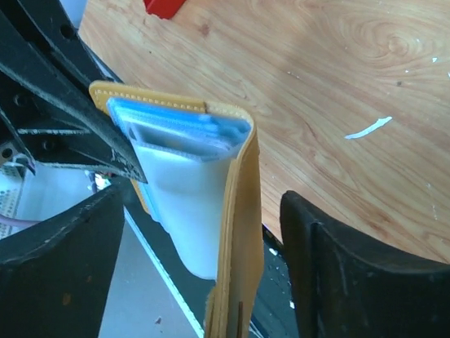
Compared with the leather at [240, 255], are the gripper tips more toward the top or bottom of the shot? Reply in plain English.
The gripper tips are closer to the top edge than the leather at [240, 255].

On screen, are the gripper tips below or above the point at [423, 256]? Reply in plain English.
In the image, the gripper tips are above the point at [423, 256].

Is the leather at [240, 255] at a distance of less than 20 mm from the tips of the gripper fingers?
No.

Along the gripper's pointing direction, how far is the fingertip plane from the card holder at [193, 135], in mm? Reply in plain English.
The gripper's remaining advance to be level with the card holder at [193, 135] is 13 mm.

